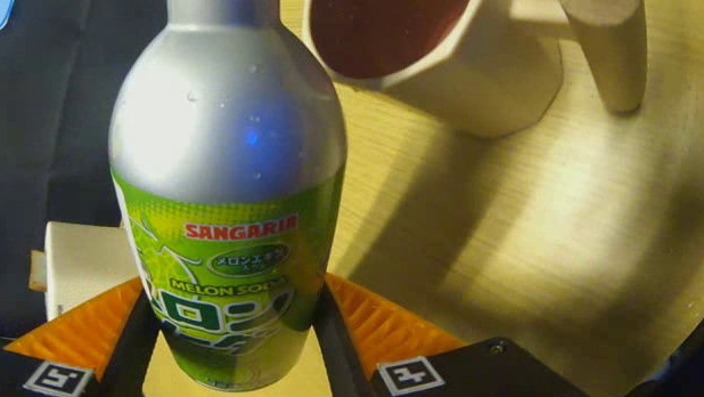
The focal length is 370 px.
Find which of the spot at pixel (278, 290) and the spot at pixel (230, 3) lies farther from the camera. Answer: The spot at pixel (278, 290)
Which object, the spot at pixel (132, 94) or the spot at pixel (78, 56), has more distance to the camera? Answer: The spot at pixel (78, 56)
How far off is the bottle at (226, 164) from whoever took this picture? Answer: 0.07 m
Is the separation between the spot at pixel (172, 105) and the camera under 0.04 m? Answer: Nope
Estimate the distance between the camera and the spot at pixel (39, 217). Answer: 0.58 m
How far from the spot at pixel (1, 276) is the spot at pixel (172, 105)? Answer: 0.91 m
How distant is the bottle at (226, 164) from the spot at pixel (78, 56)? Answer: 0.73 m
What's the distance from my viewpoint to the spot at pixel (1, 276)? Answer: 0.55 m
